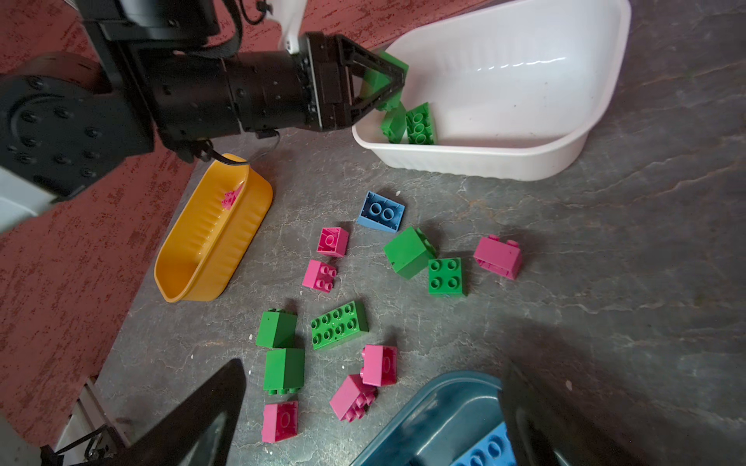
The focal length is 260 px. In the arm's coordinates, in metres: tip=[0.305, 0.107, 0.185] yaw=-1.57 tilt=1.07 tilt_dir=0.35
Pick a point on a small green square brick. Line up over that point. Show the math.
Small green square brick: pixel (444, 269)
Going straight down, the gripper lands at: (448, 376)
Error right in the picture: about -0.003 m
Error up in the picture: about 0.085 m
Picture right, in the arm's axes = (cos(yaw), sin(yaw)) = (cos(-1.57), sin(-1.57)) = (0.001, -1.000)
Picture up, in the arm's axes = (-sin(yaw), cos(yaw)) = (1.000, 0.001)
Move = error right * picture right + error up * picture up = -0.003 * (0.001, -1.000) + 0.085 * (1.000, 0.001) = (0.085, 0.003) m
Target = tip + move = (0.305, 0.107) + (0.085, 0.003) = (0.390, 0.110) m
Distance to move = sqrt(0.085^2 + 0.003^2) = 0.085 m
Lined up to begin with (within 0.02 m)? 0.085 >= 0.02, so no
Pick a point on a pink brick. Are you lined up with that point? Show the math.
Pink brick: pixel (379, 356)
Going straight down, the gripper lands at: (448, 376)
Error right in the picture: about -0.071 m
Error up in the picture: about 0.016 m
Picture right, in the arm's axes = (cos(yaw), sin(yaw)) = (cos(-1.57), sin(-1.57)) = (0.001, -1.000)
Picture up, in the arm's axes = (-sin(yaw), cos(yaw)) = (1.000, 0.001)
Move = error right * picture right + error up * picture up = -0.071 * (0.001, -1.000) + 0.016 * (1.000, 0.001) = (0.016, 0.071) m
Target = tip + move = (0.305, 0.107) + (0.016, 0.071) = (0.321, 0.178) m
Distance to move = sqrt(0.016^2 + 0.071^2) = 0.073 m
Lined up (within 0.02 m)? 0.073 >= 0.02, so no
